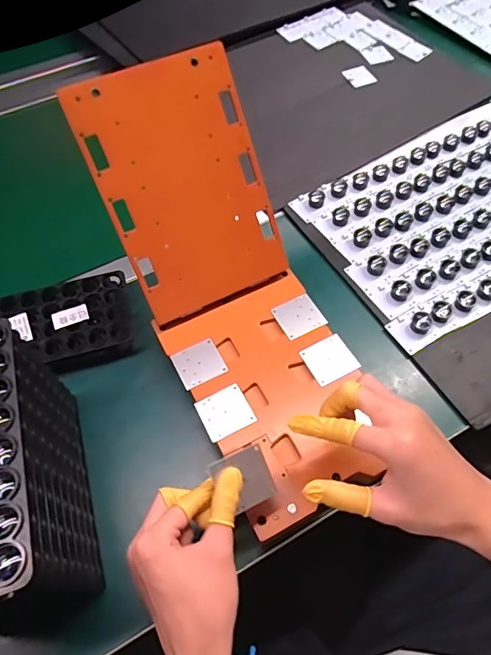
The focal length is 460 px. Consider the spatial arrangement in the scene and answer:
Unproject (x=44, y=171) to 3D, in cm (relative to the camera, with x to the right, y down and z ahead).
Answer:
(-37.1, -28.7, 84.2)

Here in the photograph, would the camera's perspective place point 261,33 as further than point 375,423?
Yes

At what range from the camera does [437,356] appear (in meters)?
0.49

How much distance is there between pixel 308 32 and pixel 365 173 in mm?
355

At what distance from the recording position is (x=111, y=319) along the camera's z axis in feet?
1.65

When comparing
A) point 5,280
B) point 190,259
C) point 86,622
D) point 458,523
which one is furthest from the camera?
point 5,280

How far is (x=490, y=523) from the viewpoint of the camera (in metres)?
0.32

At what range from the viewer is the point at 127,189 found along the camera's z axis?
0.43 metres

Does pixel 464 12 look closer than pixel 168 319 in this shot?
No

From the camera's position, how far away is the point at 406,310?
1.719ft

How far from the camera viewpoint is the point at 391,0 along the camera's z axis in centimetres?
84.5

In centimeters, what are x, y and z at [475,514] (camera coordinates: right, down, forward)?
(15.9, 12.9, 31.5)

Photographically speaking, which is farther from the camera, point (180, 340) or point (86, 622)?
point (180, 340)

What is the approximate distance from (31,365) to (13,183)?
57.6 cm

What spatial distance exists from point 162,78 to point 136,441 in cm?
35.4

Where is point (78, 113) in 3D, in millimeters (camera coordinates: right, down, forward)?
(-146, -187, 399)

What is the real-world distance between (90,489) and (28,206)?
62.8cm

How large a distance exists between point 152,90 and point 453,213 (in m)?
0.41

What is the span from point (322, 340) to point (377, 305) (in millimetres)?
101

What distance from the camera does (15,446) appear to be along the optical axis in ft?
1.01

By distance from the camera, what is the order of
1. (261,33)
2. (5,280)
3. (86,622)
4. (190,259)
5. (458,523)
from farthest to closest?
(5,280), (261,33), (190,259), (86,622), (458,523)

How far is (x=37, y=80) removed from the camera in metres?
0.81

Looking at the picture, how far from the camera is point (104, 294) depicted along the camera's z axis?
516mm
